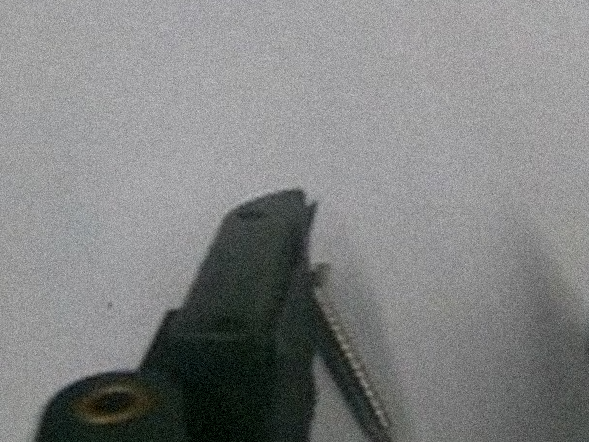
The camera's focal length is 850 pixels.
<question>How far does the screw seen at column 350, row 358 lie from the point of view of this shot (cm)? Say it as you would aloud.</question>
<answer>eleven centimetres</answer>
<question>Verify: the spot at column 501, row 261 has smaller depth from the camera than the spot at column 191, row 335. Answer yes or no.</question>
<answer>no</answer>
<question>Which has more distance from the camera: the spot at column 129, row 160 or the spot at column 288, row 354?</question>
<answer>the spot at column 129, row 160</answer>
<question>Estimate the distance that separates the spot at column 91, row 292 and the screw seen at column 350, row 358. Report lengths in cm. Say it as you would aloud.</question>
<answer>four centimetres</answer>
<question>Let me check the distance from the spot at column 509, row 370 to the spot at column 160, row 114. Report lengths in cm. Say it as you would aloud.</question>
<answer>six centimetres</answer>
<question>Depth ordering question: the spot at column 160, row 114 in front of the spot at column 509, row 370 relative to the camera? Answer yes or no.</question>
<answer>no</answer>
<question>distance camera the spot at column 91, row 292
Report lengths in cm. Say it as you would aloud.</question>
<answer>twelve centimetres</answer>
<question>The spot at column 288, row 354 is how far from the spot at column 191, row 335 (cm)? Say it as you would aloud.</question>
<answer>one centimetre</answer>
